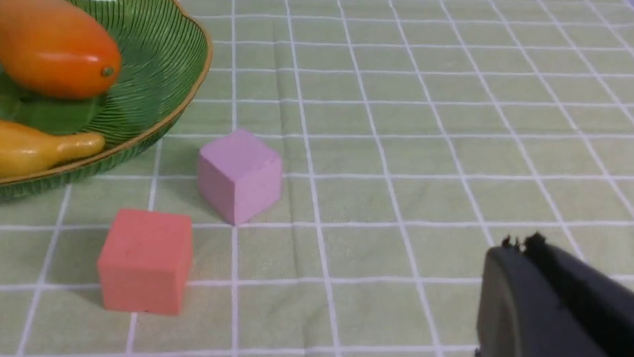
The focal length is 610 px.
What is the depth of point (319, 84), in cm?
47.8
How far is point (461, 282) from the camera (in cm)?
33.3
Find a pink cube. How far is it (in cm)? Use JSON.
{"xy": [239, 173], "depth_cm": 33.8}
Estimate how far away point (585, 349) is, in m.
0.082
